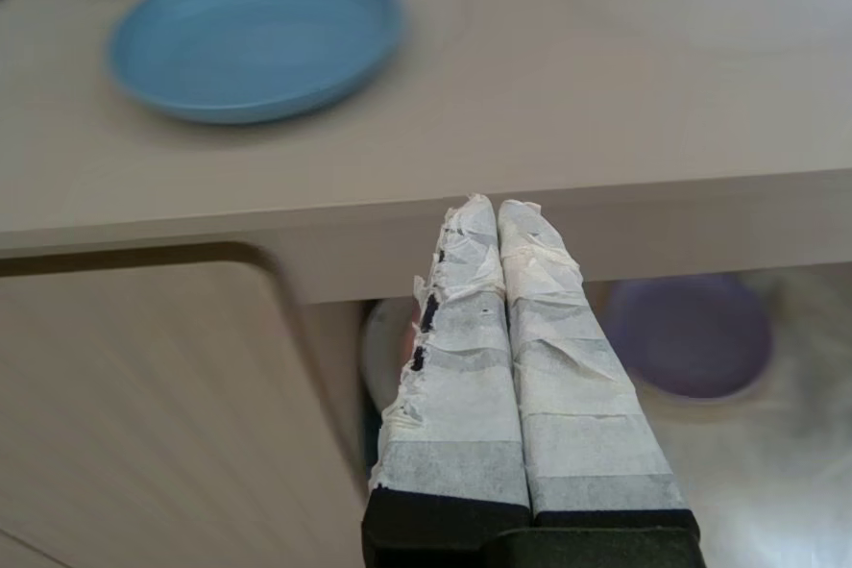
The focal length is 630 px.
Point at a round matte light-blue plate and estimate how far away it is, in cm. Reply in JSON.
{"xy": [261, 37], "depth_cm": 44.0}
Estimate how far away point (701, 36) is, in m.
0.430
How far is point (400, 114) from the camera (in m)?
0.383
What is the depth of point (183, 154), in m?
0.369
